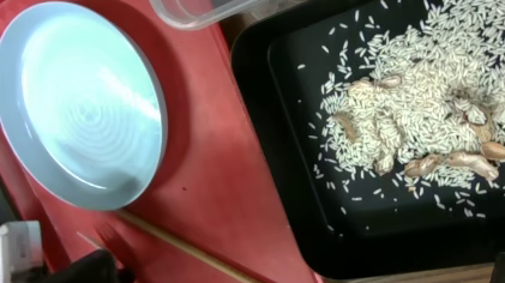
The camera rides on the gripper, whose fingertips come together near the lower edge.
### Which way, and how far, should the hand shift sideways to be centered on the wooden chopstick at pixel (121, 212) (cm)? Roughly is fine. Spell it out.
Eighteen centimetres to the left.

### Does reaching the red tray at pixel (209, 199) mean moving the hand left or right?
Left.

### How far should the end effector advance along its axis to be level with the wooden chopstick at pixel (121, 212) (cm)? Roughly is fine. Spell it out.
Twenty-three centimetres.

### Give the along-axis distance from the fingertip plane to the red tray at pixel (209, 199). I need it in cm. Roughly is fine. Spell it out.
Twenty-one centimetres.

